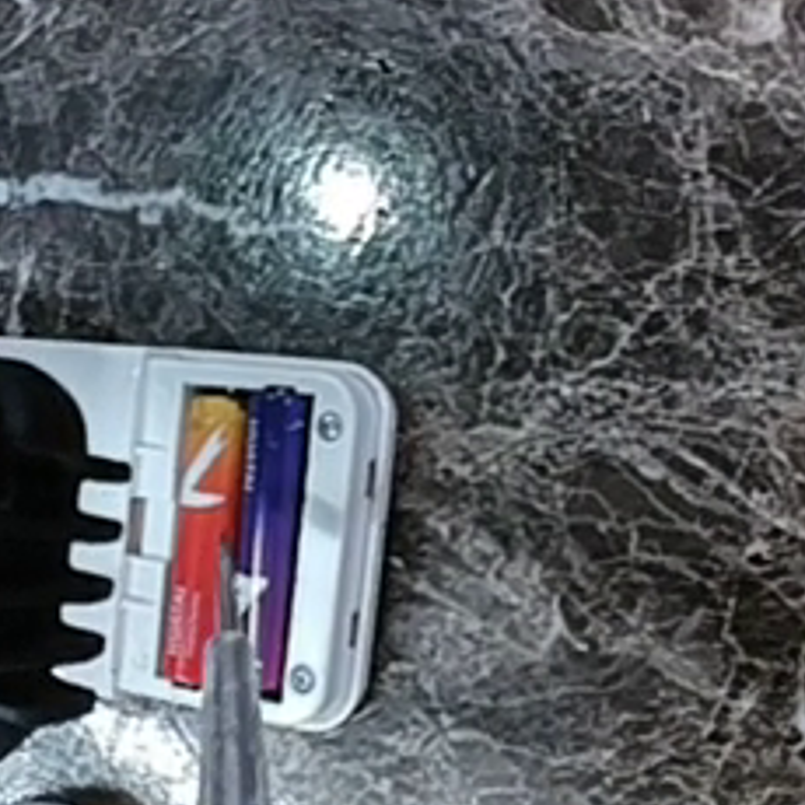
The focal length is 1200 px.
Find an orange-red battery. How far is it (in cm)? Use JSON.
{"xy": [211, 467], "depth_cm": 17.5}
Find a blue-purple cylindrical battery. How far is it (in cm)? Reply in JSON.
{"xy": [274, 414], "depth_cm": 17.3}
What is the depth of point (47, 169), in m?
0.213
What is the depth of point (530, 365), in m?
0.172
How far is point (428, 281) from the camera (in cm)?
18.0
